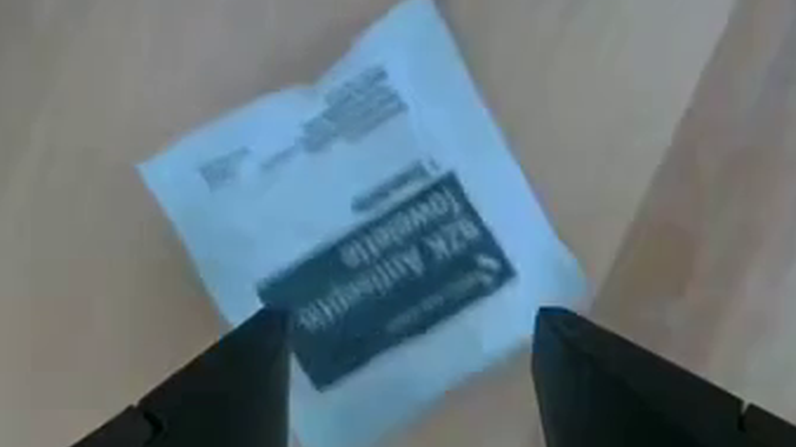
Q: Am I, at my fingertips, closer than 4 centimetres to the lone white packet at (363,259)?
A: Yes.
